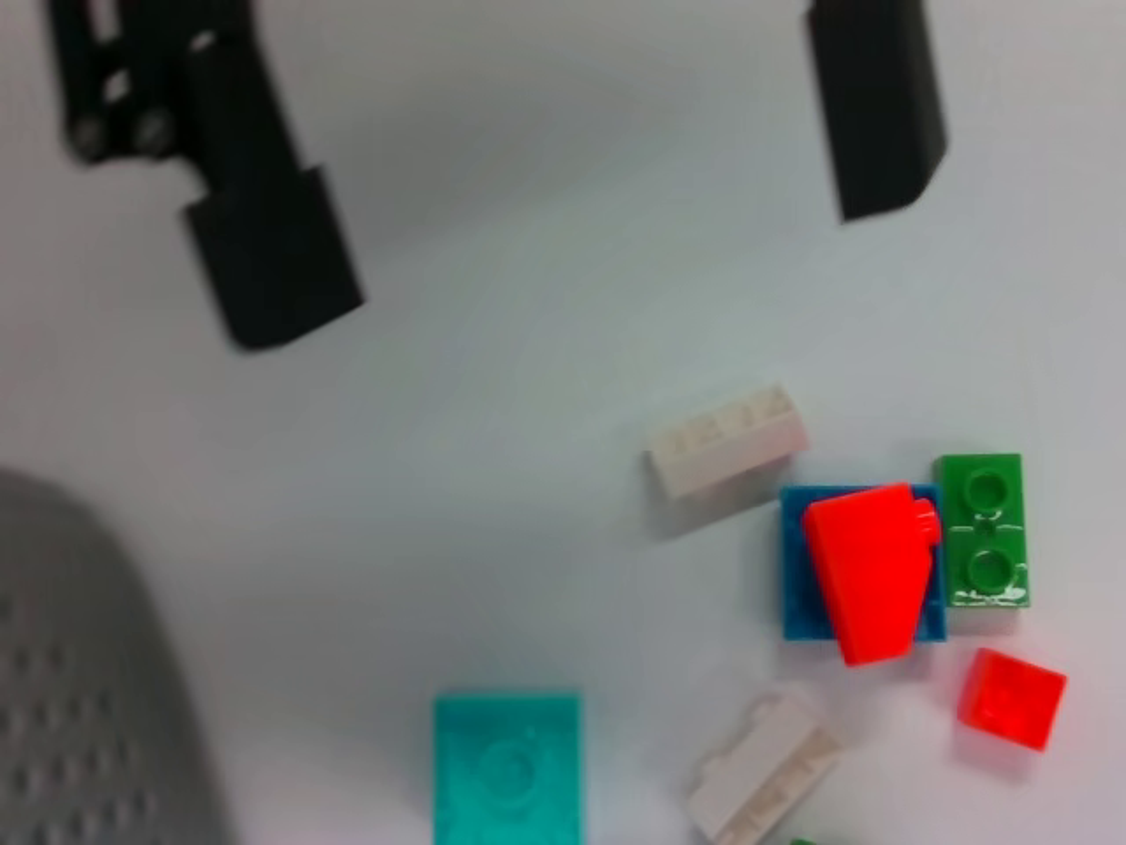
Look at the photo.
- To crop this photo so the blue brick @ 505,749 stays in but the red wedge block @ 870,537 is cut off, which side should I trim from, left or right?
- right
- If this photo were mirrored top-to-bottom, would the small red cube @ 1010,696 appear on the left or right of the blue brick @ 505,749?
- right
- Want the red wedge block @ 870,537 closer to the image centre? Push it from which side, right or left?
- right
